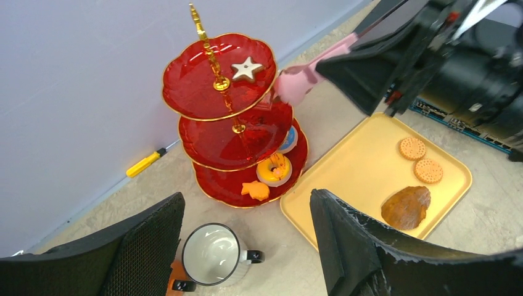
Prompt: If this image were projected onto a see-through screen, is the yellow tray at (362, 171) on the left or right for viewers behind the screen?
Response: left

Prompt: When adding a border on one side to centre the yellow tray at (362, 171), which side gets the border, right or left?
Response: right

